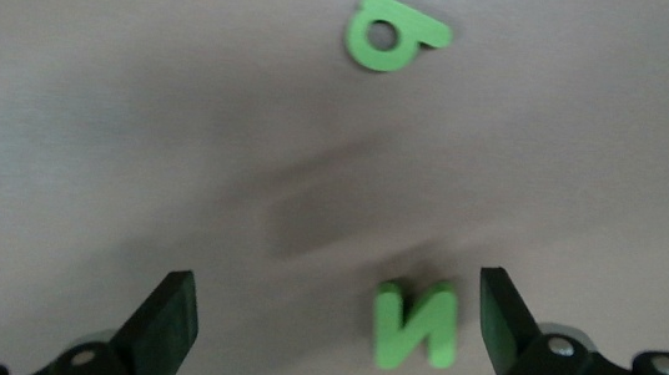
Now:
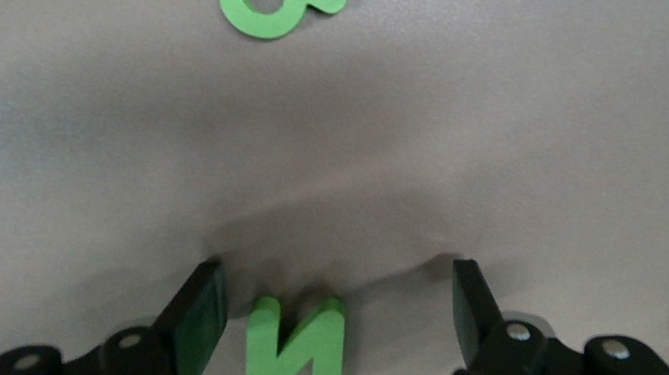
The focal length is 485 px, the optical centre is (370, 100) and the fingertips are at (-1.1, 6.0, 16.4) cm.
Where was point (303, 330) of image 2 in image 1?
[420, 310]
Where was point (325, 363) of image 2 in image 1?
[439, 335]
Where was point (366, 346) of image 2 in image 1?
[476, 317]
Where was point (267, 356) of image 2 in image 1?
[392, 330]
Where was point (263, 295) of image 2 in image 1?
[386, 281]
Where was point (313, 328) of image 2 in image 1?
[428, 308]
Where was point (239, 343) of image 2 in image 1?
[365, 321]
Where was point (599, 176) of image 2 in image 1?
[665, 170]
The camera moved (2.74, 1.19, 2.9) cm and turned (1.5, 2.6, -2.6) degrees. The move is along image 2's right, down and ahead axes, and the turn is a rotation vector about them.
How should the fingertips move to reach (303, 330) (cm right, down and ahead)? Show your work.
Match in image 1: (420, 310)
Lens distortion: small
Corrected for the turn = (420, 310) rotated by (-1.5, -2.6, 2.6) degrees = (388, 326)
Disparity in x = 388 - 303 = 85 px
Pixels from centre = 388 - 370 = 18 px
Depth = (focal length · move right - pixels from centre · move ahead) / disparity = (485 · 2.74 - 18 · 2.9) / 85 = (1328.9 - 52.2) / 85 = 1276.7 / 85 = 15.0 cm
Right of the camera = (x - centre x) · depth / focal length = (303 - 370) · 15.0 / 485 = -2.1 cm
Down from the camera = (y - centre y) · depth / focal length = (330 - 100) · 15.0 / 485 = 7.1 cm
From the fingertips = (right, down, depth) - fingertips = (-2.1, 7.1, 15.0) - (-1.1, 6.0, 16.4) = (-1.0, 1.1, -1.4) cm
Would closing now pinch that exact spot? maybe
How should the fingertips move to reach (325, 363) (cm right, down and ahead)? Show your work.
Match in image 1: (439, 335)
Lens distortion: small
Corrected for the turn = (439, 335) rotated by (-1.5, -2.6, 2.6) degrees = (406, 352)
Disparity in x = 406 - 325 = 81 px
Pixels from centre = 406 - 370 = 36 px
Depth = (focal length · move right - pixels from centre · move ahead) / disparity = (485 · 2.74 - 36 · 2.9) / 81 = (1328.9 - 104.4) / 81 = 1224.5 / 81 = 15.1 cm
Right of the camera = (x - centre x) · depth / focal length = (325 - 370) · 15.1 / 485 = -1.4 cm
Down from the camera = (y - centre y) · depth / focal length = (363 - 100) · 15.1 / 485 = 8.2 cm
From the fingertips = (right, down, depth) - fingertips = (-1.4, 8.2, 15.1) - (-1.1, 6.0, 16.4) = (-0.3, 2.2, -1.3) cm
Would closing now pinch that exact spot? no
